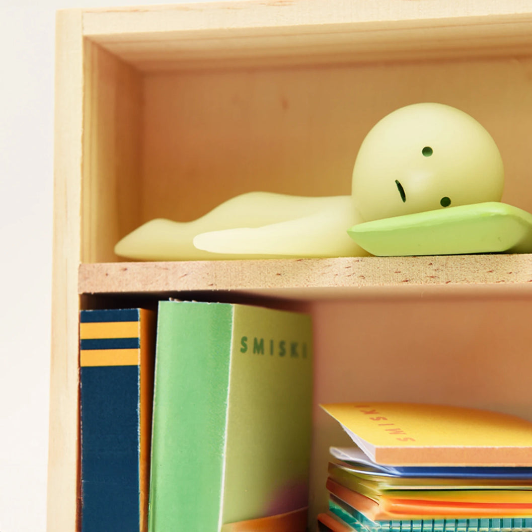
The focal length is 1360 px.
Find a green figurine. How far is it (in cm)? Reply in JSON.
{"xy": [381, 212], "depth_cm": 22.5}
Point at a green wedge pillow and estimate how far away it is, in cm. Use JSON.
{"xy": [455, 232], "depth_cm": 21.4}
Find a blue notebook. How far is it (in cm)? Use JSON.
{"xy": [448, 472], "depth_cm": 21.9}
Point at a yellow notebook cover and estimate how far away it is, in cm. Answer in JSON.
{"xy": [452, 436], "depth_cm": 22.3}
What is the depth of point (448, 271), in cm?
22.1
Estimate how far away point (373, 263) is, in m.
0.223
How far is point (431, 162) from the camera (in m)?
0.223
